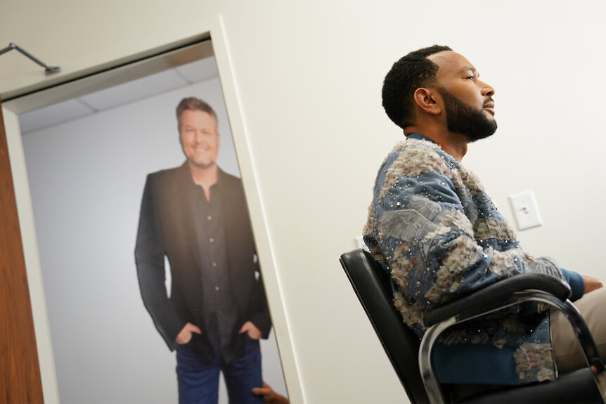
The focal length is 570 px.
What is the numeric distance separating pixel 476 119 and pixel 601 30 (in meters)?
1.05

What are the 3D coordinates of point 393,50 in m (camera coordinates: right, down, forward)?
(0.35, -0.59, 2.20)

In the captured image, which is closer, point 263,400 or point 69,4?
point 69,4

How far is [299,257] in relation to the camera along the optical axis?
2162 millimetres

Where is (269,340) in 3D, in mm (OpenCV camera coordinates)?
(-223, 924, 3779)

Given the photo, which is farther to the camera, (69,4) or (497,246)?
(69,4)

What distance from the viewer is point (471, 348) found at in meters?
1.09

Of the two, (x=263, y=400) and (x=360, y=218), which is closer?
(x=360, y=218)

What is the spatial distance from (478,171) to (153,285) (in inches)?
104

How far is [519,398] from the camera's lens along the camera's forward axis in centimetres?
101

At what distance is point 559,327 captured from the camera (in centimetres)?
108

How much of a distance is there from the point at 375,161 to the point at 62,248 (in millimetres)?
2910

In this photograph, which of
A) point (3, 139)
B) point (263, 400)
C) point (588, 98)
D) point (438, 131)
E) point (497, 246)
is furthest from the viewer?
point (263, 400)

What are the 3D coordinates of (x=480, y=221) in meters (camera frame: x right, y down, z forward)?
(0.39, 0.04, 1.23)

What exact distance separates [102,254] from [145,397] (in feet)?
3.44

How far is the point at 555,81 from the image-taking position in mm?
2088

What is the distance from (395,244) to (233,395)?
296 centimetres

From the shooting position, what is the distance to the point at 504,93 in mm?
2113

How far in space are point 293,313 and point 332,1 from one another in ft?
4.12

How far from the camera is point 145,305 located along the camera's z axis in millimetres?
3973

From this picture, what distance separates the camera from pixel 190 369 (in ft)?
12.6

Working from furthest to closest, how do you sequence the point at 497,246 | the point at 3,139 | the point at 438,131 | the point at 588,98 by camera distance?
the point at 3,139 > the point at 588,98 > the point at 438,131 > the point at 497,246

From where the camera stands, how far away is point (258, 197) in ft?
7.29
